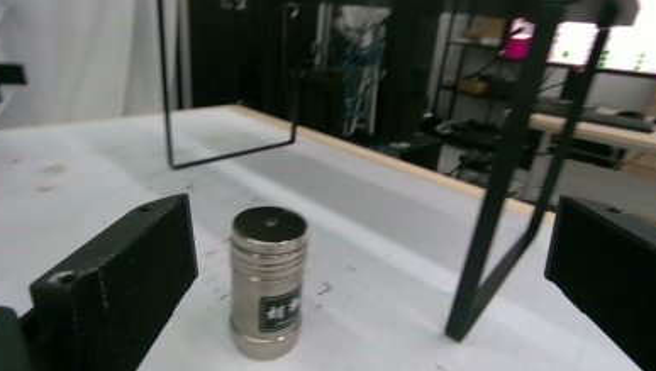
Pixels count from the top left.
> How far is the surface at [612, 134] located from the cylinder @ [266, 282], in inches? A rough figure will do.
About 48 inches
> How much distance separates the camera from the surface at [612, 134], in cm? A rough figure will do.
About 104 centimetres
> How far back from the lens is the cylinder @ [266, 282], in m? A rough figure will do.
About 0.19 metres
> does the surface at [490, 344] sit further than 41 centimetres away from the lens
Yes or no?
No
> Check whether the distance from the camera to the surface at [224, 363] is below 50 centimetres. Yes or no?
Yes
